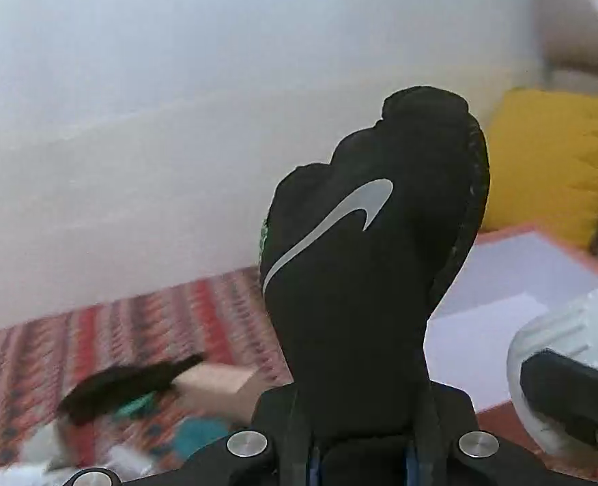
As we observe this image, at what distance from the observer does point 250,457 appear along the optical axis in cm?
7.0

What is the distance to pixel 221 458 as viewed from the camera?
0.069 metres

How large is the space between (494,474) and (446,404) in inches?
0.90

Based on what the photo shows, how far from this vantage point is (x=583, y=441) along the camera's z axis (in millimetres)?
80

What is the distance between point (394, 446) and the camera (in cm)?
7.0

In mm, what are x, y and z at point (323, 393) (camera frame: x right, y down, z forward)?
(4, 29, 78)

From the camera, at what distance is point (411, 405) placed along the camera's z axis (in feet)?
0.248

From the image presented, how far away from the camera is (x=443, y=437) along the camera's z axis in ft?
0.233

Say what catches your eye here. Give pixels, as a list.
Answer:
- black glove (371,267)
- open box (505,300)
- yellow cushion (562,163)

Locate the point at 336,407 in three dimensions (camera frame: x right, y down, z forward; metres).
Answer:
(0.006, 0.031, 0.076)

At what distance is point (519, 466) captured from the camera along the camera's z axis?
0.058 m

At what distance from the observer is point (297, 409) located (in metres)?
0.084
